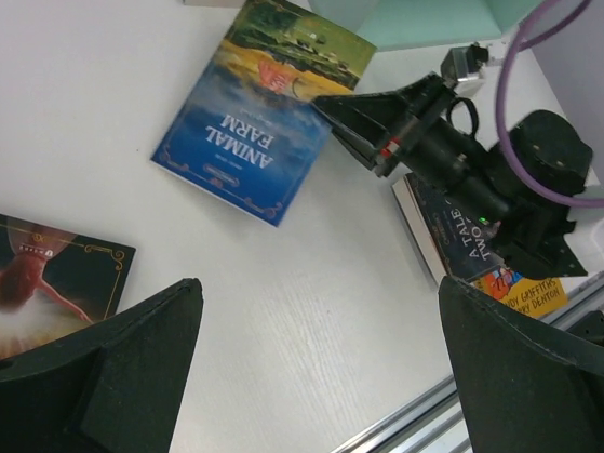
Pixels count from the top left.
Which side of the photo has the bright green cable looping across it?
Right side, but it's purple
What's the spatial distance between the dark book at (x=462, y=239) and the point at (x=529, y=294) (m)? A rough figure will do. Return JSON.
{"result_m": 0.14}
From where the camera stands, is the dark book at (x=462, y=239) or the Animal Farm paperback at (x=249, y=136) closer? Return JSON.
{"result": "Animal Farm paperback"}
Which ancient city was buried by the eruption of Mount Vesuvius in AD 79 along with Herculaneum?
Pompeii
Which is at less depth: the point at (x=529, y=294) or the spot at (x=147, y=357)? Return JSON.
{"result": "spot at (x=147, y=357)"}
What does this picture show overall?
A black robotic gripper is by a mostly blue Animal Farm book above a white surface, with two darker books lying to either side.
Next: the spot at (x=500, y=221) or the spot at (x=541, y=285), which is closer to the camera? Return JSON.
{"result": "spot at (x=500, y=221)"}
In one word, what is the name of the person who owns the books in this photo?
Unknown
